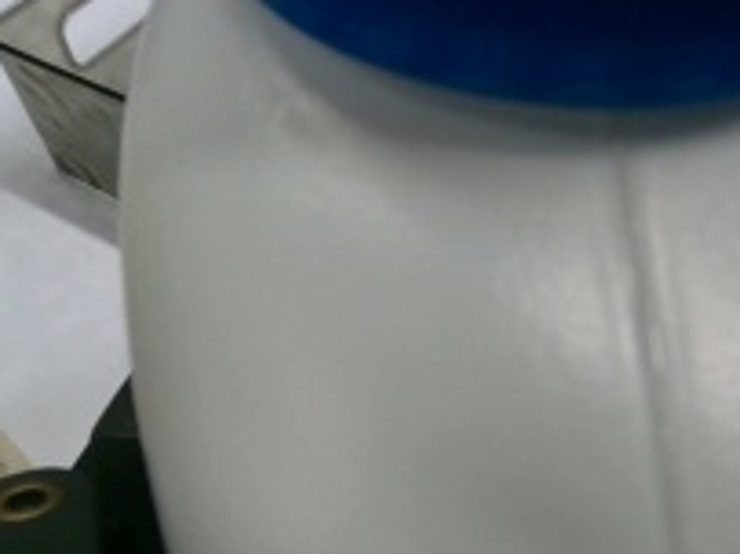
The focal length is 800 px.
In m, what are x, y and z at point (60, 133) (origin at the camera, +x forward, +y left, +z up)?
(0.351, 0.135, 0.063)

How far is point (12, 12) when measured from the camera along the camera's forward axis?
0.34 m

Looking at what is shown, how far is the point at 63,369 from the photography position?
31.6 cm

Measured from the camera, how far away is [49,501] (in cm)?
7.6

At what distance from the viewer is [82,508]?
0.246 feet

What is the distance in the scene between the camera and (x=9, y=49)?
32.1cm

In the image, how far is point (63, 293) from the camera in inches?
13.39

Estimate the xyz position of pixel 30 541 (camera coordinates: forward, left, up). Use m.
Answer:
(0.070, 0.030, -0.024)

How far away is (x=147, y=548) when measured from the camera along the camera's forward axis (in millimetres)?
80

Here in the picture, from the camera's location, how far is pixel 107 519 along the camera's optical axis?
8.0 cm

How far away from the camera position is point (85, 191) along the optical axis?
0.38 metres

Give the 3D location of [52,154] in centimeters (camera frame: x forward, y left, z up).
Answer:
(37.5, 14.8, 5.7)
